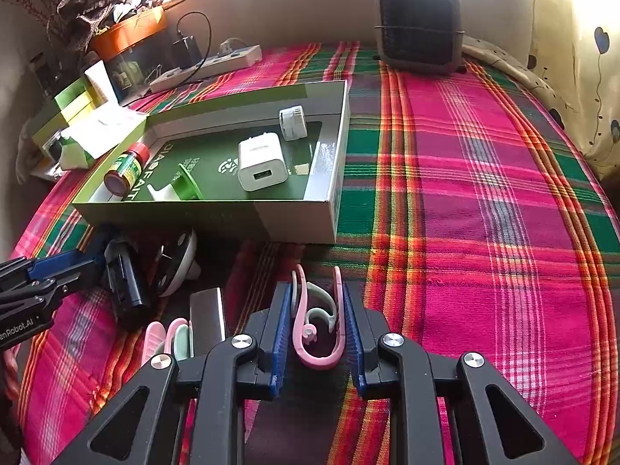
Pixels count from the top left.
Prompt: To push the plaid cloth located at (x=478, y=229) off the nearer of the photo's left and right edges, which side of it do I poke, right or left?
Response: left

Prompt: If depth is the z coordinate along the optical axis, pointing away from the lens, is the depth of the pink-and-white U-shaped clip lower than that of the white charger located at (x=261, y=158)?
Response: yes

Prompt: Reading the image from its top edge downward, does the pink-and-white U-shaped clip come after the white charger?
Response: yes

